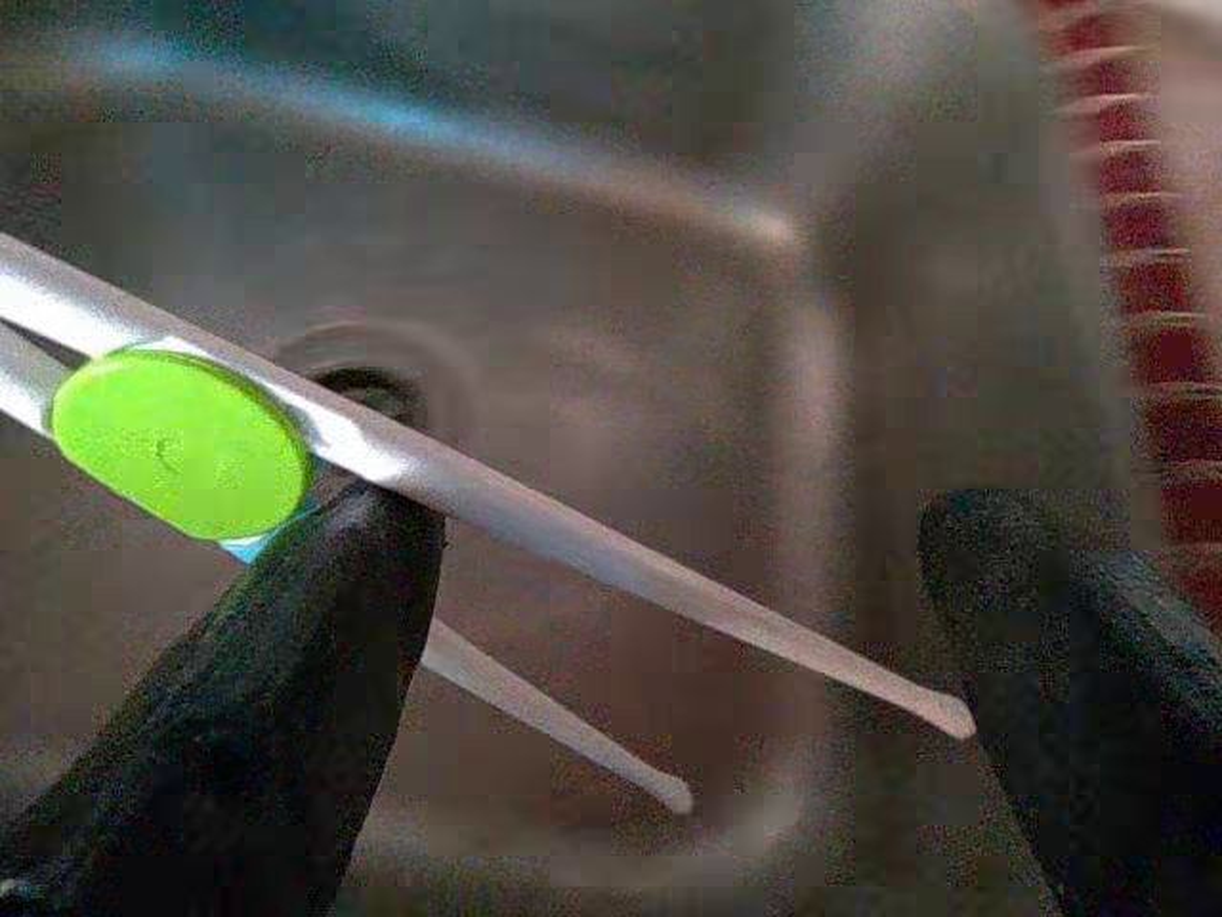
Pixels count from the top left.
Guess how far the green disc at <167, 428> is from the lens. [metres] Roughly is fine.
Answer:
0.09 m.
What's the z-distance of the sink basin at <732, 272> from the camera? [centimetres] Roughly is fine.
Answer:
34 cm.
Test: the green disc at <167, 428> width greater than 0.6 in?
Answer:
Yes.
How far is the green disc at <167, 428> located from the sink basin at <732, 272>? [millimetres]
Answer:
281 mm.
